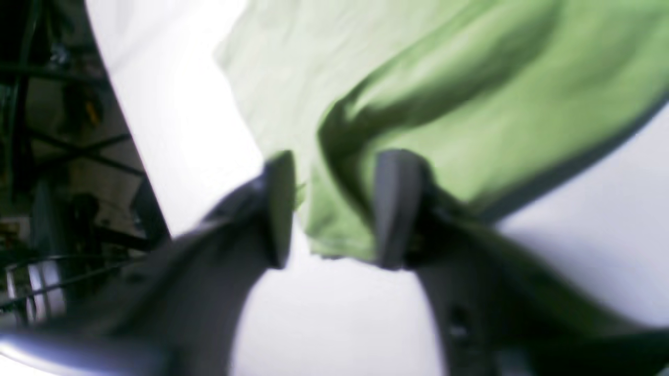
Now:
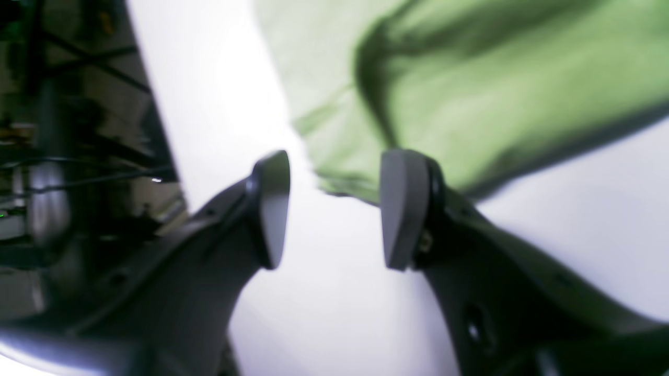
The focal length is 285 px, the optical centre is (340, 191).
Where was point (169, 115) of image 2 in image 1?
[164, 199]
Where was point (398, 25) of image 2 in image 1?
[358, 109]
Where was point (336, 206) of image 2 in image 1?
[331, 265]
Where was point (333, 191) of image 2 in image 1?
[326, 252]
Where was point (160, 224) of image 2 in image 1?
hidden
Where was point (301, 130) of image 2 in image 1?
hidden
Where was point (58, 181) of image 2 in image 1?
[56, 280]
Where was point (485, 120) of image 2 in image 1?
[442, 176]
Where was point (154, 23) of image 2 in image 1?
[147, 120]
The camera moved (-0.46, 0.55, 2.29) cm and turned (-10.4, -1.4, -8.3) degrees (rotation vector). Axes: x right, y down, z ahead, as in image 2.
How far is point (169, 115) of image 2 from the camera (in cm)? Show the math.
Same point in image 1: (164, 199)
Lens distortion: small
With the camera's turn undone = (164, 199) rotated by (10.4, 1.4, 8.3) degrees = (175, 122)
Parallax in y = 122 − 115 = 7 px, too small to triangulate
Depth by eye ≈ 38.4 cm
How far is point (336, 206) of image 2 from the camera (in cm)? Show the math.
Same point in image 1: (331, 265)
Lens distortion: small
With the camera's turn undone = (331, 265) rotated by (10.4, 1.4, 8.3) degrees = (332, 210)
Parallax in x = 332 − 336 = -4 px, too small to triangulate
Depth by eye ≈ 21.3 cm
